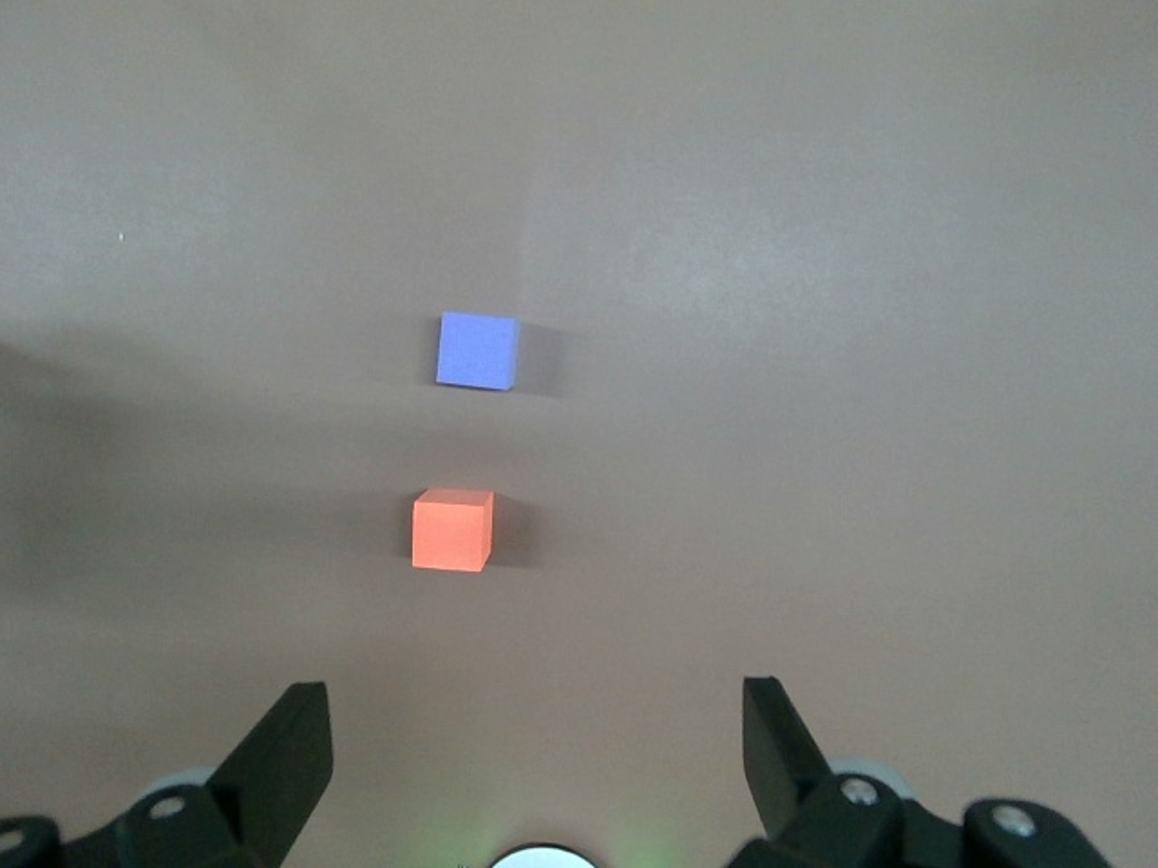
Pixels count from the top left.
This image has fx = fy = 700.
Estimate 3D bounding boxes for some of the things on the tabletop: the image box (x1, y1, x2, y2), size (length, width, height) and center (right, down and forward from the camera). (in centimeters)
- orange cube: [413, 488, 494, 571]; [6.9, 6.5, 6.2]; [-11.1, 8.2, 64.9] cm

